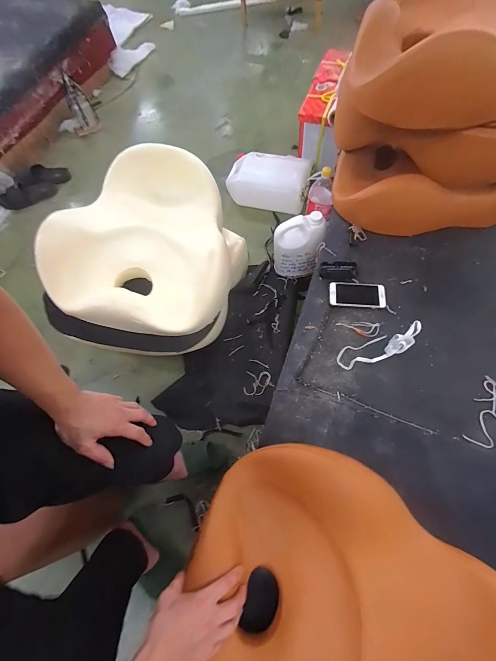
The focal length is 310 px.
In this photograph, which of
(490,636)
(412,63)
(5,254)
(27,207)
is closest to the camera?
(490,636)

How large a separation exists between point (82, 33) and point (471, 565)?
9.732ft

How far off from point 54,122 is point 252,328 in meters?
1.861

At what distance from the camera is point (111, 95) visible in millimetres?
2146

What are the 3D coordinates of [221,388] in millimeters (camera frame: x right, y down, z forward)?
(-93, 208, 1113)

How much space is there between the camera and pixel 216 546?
576mm

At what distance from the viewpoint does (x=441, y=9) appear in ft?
2.734

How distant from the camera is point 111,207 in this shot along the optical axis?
1.077 m

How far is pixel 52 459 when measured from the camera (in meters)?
0.537

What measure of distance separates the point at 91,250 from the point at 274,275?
67.6cm

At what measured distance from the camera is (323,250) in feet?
3.270

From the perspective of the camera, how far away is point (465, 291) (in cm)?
86.4

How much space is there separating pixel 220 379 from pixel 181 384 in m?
0.144

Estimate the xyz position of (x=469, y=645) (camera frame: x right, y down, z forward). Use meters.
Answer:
(0.346, 0.490, 0.469)

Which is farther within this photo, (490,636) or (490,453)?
(490,453)

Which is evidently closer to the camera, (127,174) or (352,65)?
(352,65)

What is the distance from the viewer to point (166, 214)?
1079 millimetres

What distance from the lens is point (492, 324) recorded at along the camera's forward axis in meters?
0.820

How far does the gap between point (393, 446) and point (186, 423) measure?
66.2 centimetres

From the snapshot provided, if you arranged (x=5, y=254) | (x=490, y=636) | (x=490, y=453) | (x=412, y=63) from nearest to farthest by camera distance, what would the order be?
(x=490, y=636) → (x=412, y=63) → (x=490, y=453) → (x=5, y=254)

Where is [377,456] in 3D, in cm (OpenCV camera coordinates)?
(30.6, 29.5, 71.6)

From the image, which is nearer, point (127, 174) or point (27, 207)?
point (127, 174)

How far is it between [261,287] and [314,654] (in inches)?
41.15
